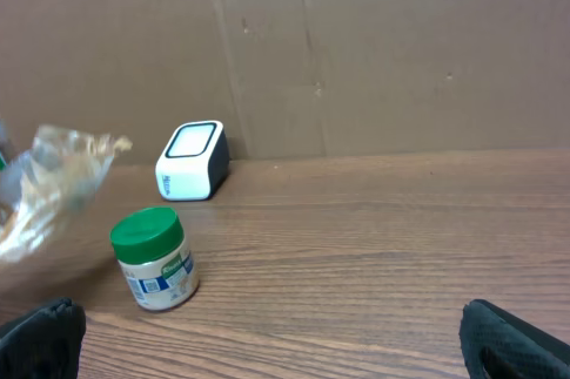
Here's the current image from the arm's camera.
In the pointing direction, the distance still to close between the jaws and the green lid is nine inches.
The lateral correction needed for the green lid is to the left.
